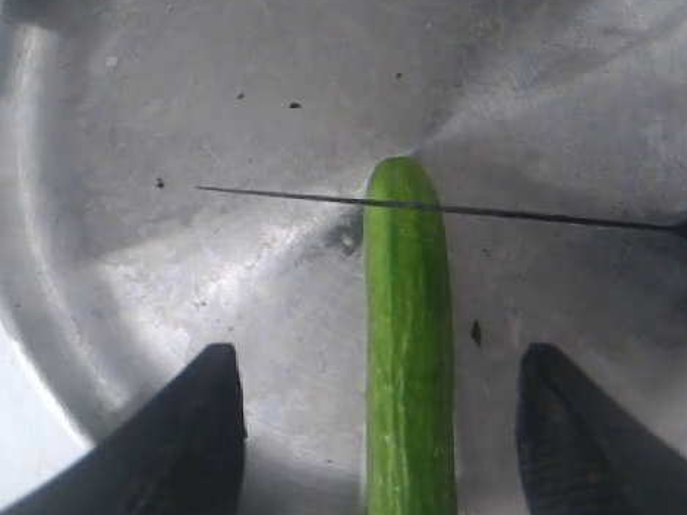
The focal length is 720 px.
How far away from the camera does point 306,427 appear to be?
22.8 centimetres

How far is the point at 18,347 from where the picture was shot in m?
0.23

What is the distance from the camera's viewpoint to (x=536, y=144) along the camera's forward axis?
225 mm

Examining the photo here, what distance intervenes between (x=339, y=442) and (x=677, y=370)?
107 millimetres

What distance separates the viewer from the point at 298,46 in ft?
0.73

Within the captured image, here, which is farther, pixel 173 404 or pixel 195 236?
pixel 195 236

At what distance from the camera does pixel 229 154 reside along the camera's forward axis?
223mm

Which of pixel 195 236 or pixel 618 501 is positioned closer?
pixel 618 501

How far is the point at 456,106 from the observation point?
0.22m

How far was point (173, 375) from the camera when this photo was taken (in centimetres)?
22.5

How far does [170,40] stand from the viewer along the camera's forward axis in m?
0.22

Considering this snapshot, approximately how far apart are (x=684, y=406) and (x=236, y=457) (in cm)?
16.3

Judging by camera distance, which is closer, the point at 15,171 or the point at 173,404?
the point at 173,404

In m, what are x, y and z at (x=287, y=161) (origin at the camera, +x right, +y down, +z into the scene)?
(-0.017, -0.030, 0.223)

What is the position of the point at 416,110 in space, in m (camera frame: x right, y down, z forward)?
(0.023, -0.046, 0.223)

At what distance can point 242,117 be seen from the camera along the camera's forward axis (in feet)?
0.73

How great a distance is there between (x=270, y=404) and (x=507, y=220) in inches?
3.68

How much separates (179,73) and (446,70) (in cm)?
8.3

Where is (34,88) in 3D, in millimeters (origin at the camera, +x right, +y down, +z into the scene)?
(-94, -52, 222)

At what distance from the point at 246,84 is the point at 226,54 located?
0.44 inches

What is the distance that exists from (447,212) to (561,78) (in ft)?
0.19
